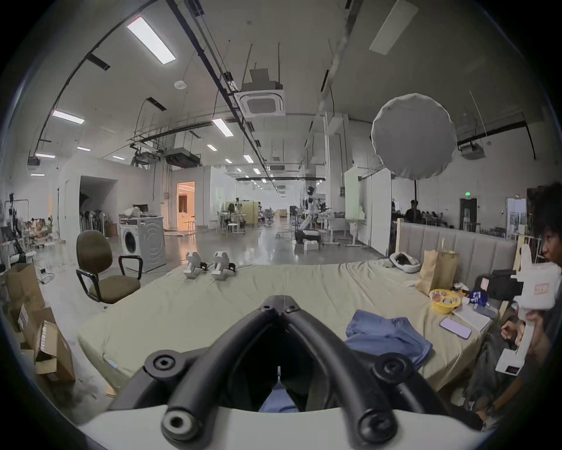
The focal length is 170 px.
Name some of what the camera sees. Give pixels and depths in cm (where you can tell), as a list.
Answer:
- green bed sheet (273, 283): 99.1 cm
- office chair (99, 267)
- blue short-sleeved shirt (386, 334): 45.0 cm

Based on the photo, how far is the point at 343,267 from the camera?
1.238 m

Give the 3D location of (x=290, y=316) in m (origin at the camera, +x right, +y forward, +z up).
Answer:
(0.005, 0.082, -0.050)

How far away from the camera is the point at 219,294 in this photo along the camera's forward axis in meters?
0.808

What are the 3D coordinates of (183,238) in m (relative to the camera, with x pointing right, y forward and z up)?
(-3.413, 5.211, -0.443)

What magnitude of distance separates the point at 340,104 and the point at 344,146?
172.2 centimetres

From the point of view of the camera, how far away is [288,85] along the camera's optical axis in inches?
165.33

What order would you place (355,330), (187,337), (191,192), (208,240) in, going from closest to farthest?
(187,337)
(355,330)
(208,240)
(191,192)

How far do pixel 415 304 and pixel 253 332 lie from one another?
930mm

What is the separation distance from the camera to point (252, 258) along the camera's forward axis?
3.289 m

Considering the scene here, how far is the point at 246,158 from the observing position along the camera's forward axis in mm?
7646

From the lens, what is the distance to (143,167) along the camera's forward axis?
17.668ft

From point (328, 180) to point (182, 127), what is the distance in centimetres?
563.6

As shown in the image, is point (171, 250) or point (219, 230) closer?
point (171, 250)

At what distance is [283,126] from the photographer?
679.1 centimetres

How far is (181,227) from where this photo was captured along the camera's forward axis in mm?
6742

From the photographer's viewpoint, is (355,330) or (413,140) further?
(413,140)

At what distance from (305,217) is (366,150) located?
4580 mm
